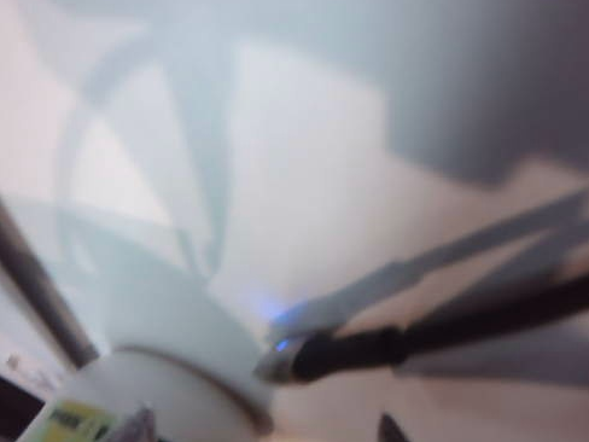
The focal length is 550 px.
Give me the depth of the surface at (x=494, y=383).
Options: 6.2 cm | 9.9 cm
9.9 cm
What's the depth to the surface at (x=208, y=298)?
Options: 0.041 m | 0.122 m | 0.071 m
0.122 m
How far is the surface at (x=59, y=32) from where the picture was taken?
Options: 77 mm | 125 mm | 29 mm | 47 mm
77 mm
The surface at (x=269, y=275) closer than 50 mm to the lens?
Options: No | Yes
No
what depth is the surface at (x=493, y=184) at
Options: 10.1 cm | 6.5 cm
6.5 cm
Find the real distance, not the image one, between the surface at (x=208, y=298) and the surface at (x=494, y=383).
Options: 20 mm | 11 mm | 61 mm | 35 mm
61 mm
